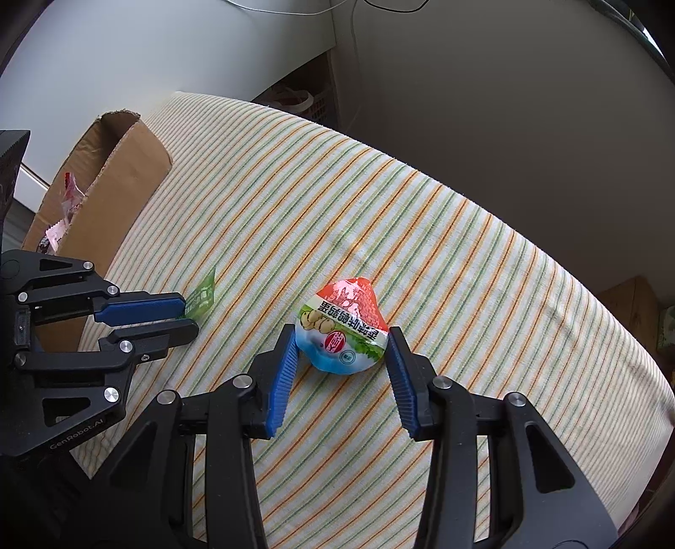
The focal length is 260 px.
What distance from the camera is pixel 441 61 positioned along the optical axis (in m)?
0.338

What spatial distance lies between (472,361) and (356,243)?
0.298 ft

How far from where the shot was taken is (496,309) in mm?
123

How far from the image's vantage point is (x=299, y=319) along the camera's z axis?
11.4 cm

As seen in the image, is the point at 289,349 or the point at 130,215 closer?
the point at 289,349

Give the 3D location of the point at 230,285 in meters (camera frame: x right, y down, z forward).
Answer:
(-0.065, 0.011, 0.145)

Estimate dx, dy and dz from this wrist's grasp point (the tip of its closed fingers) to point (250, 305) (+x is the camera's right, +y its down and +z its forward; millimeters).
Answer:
(-51, -14, 10)

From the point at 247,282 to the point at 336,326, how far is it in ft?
0.210

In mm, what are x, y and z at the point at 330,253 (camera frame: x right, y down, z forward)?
(-5, -7, 144)

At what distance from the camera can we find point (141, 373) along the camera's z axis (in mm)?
131

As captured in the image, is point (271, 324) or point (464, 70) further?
point (464, 70)

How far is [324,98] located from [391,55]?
0.837 ft

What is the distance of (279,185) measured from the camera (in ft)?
0.535

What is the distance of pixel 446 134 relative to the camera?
48.8cm

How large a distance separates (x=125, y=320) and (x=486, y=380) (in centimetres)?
20.1

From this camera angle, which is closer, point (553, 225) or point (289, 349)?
point (289, 349)

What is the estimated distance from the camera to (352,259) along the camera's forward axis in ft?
0.463

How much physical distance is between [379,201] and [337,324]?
0.262 feet

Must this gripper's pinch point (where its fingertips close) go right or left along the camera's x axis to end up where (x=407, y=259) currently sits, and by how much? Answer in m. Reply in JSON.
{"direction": "right", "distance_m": 0.036}

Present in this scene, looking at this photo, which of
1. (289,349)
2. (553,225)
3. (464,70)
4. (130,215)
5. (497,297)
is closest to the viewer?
(289,349)

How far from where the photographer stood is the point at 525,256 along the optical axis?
12.9cm

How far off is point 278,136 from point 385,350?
16.8 cm

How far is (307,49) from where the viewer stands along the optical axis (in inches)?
16.13

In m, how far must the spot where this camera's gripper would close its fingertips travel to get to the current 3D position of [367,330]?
0.024

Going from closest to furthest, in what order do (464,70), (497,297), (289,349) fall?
(289,349)
(497,297)
(464,70)

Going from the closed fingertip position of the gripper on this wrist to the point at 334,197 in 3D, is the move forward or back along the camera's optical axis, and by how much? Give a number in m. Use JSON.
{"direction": "forward", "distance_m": 0.026}

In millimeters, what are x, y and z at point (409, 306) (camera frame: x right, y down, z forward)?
(36, 20, 130)
